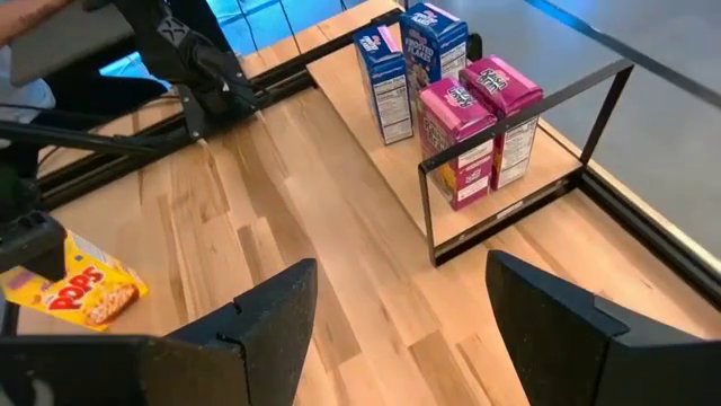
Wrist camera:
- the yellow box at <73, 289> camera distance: 15.9 inches
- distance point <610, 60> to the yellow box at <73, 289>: 85.0 inches
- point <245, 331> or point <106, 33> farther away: point <106, 33>
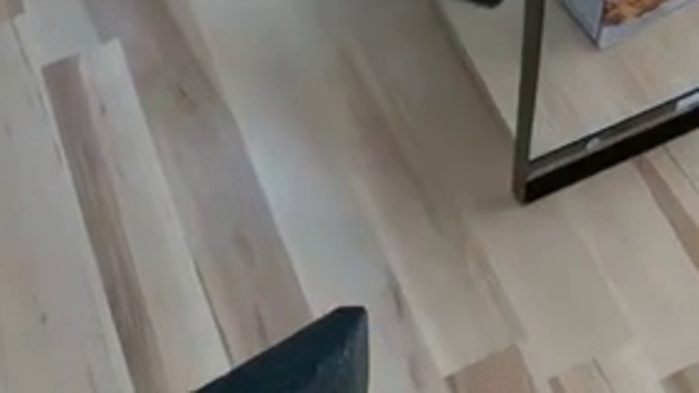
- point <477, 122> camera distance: 16.5 inches
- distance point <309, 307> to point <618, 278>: 5.9 inches
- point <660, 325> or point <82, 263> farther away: point <82, 263>
